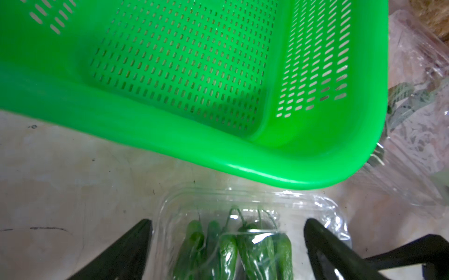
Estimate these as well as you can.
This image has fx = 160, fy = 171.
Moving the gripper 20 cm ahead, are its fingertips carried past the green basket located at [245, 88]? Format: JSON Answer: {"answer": true}
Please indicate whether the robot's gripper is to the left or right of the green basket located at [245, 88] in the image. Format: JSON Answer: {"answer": "left"}
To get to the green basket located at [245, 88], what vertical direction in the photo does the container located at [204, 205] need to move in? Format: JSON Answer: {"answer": "up"}
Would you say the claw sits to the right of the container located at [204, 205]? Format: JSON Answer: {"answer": true}
